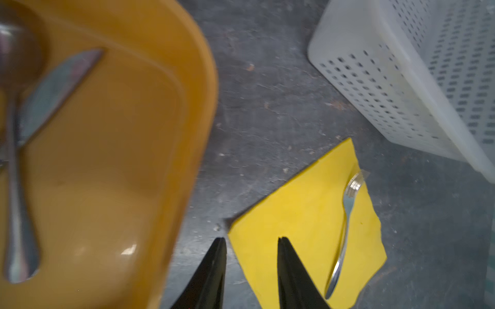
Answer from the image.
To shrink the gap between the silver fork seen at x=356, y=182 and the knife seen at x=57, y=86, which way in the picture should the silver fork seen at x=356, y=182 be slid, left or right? left
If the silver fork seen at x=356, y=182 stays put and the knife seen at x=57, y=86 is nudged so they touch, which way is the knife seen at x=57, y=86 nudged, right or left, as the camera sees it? right
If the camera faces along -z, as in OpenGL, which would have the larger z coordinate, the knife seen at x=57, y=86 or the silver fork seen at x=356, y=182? the knife
